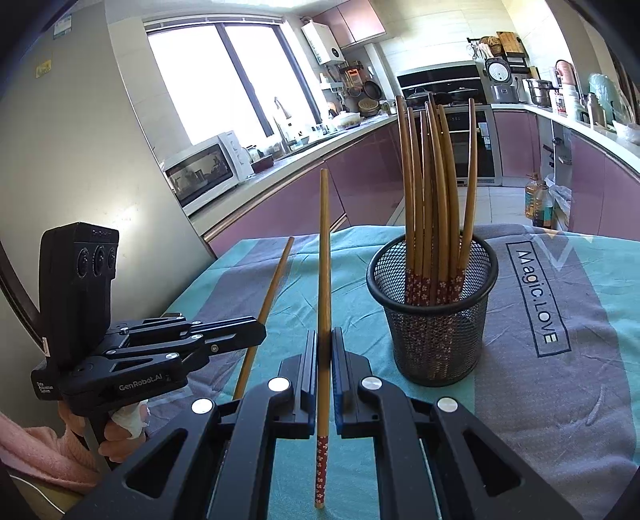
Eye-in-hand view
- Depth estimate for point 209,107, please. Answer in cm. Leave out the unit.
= 122.1
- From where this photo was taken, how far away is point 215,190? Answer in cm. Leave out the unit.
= 87.2
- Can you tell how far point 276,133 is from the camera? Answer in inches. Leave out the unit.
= 61.2
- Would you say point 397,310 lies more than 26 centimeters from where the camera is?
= Nope.
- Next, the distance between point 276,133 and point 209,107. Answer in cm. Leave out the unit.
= 53.4
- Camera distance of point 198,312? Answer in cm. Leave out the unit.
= 39.3
